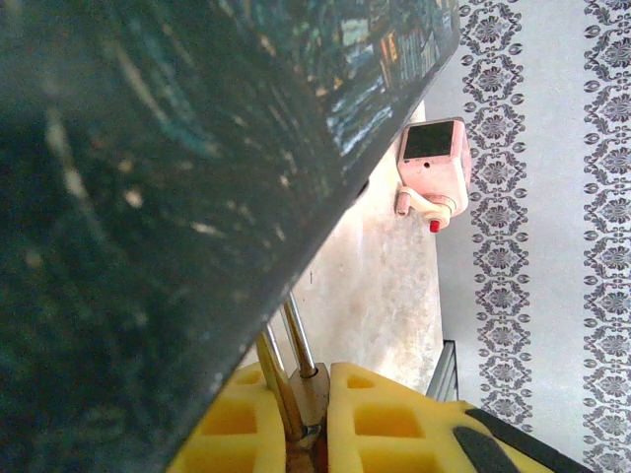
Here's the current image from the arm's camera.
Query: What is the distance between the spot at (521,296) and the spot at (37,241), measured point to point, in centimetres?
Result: 60.2 cm
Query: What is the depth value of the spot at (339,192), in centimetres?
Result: 6.0 cm
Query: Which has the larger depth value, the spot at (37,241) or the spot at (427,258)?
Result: the spot at (427,258)
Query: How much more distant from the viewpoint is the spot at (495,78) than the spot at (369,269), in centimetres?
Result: 19.8 cm
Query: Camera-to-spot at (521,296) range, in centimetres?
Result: 53.8 cm
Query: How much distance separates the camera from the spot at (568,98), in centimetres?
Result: 46.0 cm
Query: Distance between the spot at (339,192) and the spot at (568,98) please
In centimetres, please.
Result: 52.9 cm
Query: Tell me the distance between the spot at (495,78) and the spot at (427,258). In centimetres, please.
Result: 25.1 cm
